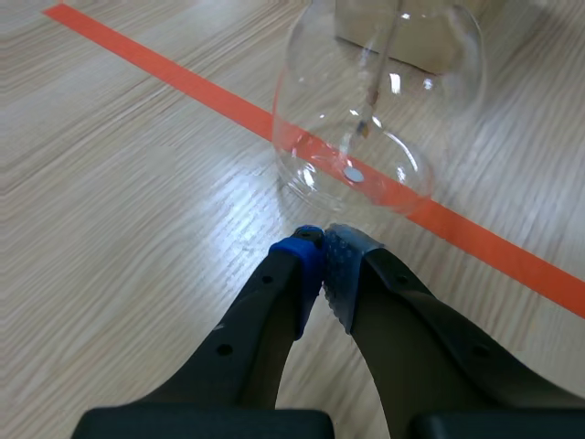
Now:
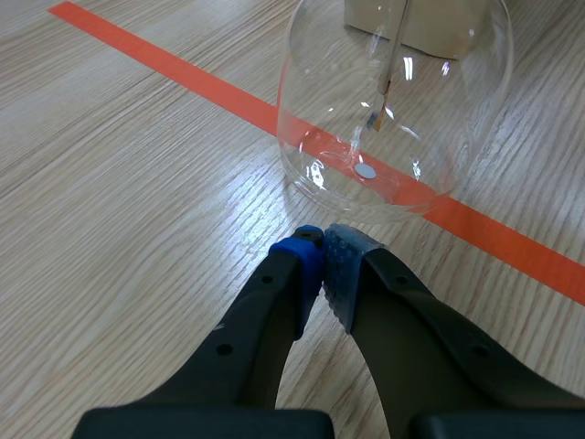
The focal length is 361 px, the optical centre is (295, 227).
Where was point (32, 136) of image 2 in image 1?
[31, 136]
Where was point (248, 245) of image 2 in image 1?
[244, 243]
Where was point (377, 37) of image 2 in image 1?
[368, 51]
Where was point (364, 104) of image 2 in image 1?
[353, 112]
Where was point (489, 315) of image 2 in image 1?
[466, 308]
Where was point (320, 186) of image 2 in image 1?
[312, 187]
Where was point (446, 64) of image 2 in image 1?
[428, 80]
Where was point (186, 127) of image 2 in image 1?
[184, 130]
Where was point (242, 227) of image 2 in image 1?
[238, 226]
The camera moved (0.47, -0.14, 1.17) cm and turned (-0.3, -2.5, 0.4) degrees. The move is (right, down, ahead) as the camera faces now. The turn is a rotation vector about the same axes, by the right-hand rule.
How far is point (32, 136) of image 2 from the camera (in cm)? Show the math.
Same point in image 1: (31, 136)
Lens distortion: small
Corrected for the turn = (31, 136) rotated by (0.3, 2.5, -0.4) degrees = (54, 138)
Parallax in x = 54 - 32 = 22 px
Pixels from centre = 54 - 295 = -241 px
Depth = (focal length * move right - pixels from centre * move ahead) / parallax = (361 * 0.47 - (-241) * 1.17) / 22 = (169.67 - (-281.97)) / 22 = 451.64 / 22 = 20.5 cm
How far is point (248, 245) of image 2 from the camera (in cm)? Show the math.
Same point in image 1: (244, 243)
Lens distortion: small
Corrected for the turn = (244, 243) rotated by (0.3, 2.5, -0.4) degrees = (260, 241)
Parallax in x = 260 - 248 = 12 px
Pixels from centre = 260 - 295 = -35 px
Depth = (focal length * move right - pixels from centre * move ahead) / parallax = (361 * 0.47 - (-35) * 1.17) / 12 = (169.67 - (-40.95)) / 12 = 210.62 / 12 = 17.6 cm
